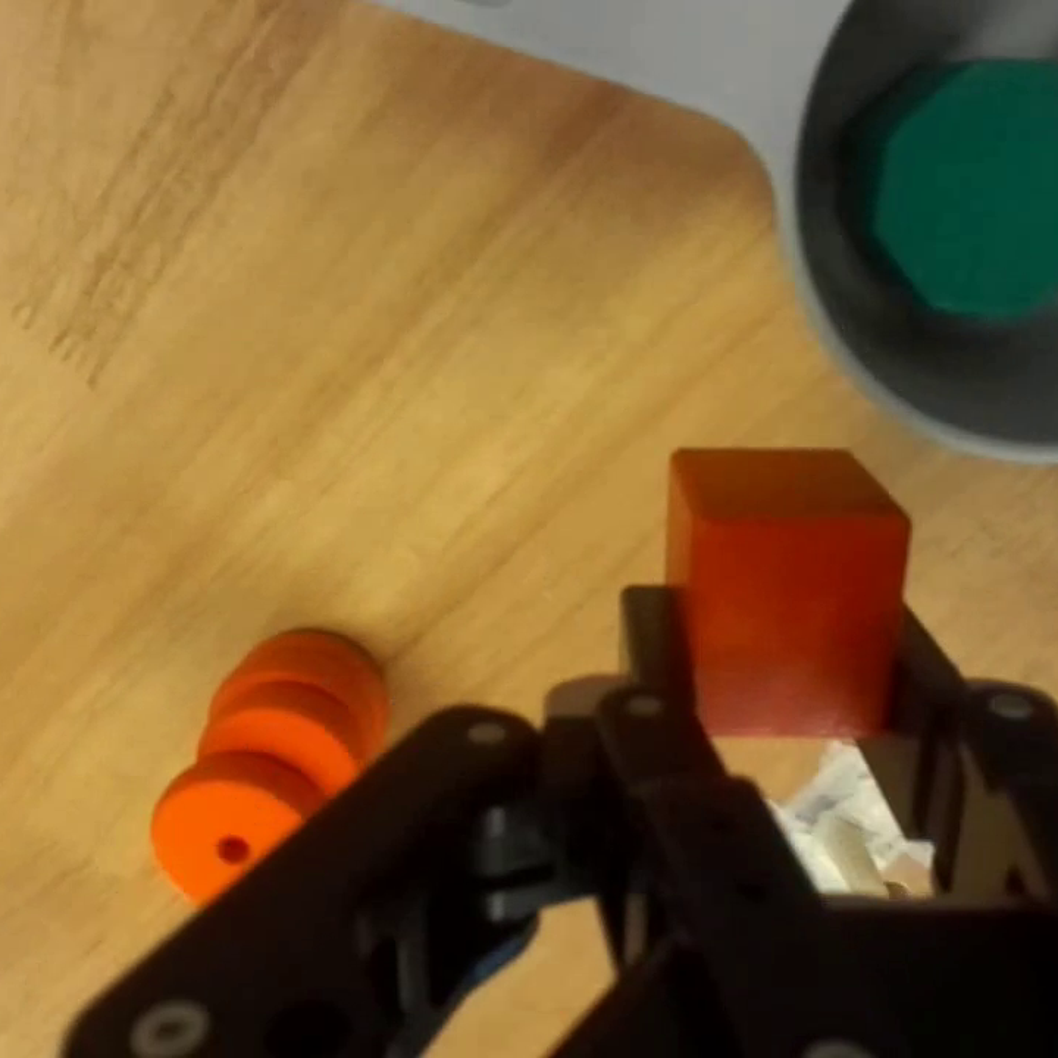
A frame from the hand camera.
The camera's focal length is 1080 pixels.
Putting the green block at <1002, 193> and the orange block at <795, 601> in a lunchbox without changing their sideways order in the image, on which side does the orange block at <795, 601> end up: left or right?
left
If this photo were flipped upside down, would the green block at <1002, 193> appear below the orange block at <795, 601>?
yes
Would cropping away the left half of this picture keep the green block at <1002, 193> in view?
yes
To slide the orange block at <795, 601> toward the centre of the photo, which side of it should I push, left or right?
right
